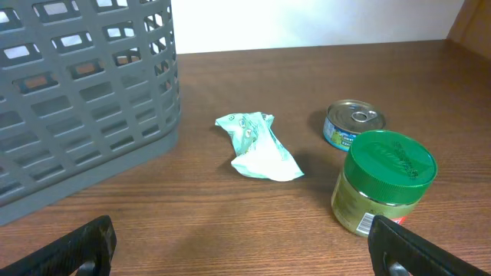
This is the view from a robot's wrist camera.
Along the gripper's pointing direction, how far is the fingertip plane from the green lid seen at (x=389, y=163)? 0.104 m
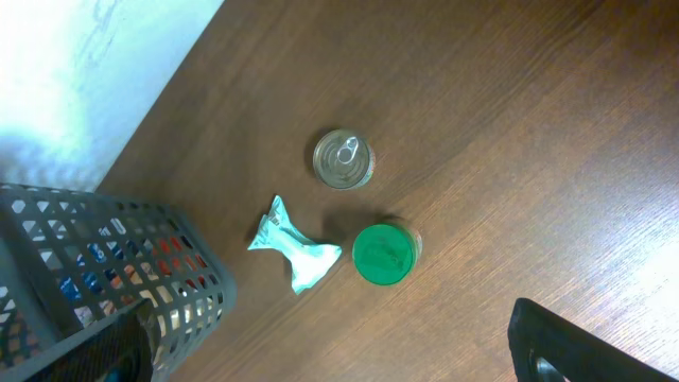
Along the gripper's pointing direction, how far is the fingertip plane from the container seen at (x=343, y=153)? 0.342 m
